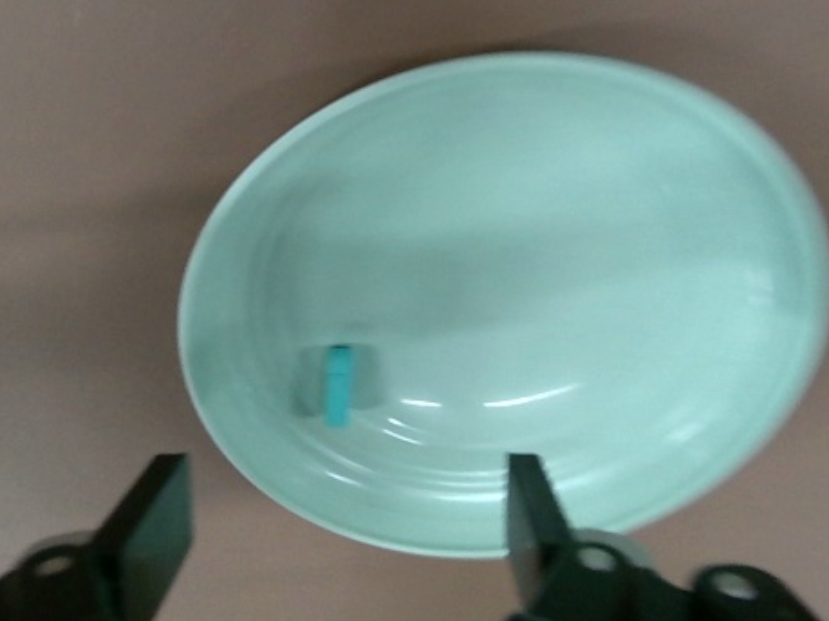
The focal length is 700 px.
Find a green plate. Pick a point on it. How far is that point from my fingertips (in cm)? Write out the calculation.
Where the fingertips would meet: at (348, 481), depth: about 16.4 cm
Green plate: at (515, 300), depth: about 23.5 cm
Forward = object depth - fingertip depth = 23.5 - 16.4 = 7.1 cm
Right of the fingertips: about 5.2 cm
Down from the fingertips: about -3.4 cm
Straight-line distance = sqrt(forward^2 + right^2 + down^2) = sqrt(7.1^2 + 5.2^2 + (-3.4)^2) = 9.4 cm
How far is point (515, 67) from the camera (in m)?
0.178
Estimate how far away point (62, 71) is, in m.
0.200
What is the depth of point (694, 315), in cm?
23.4
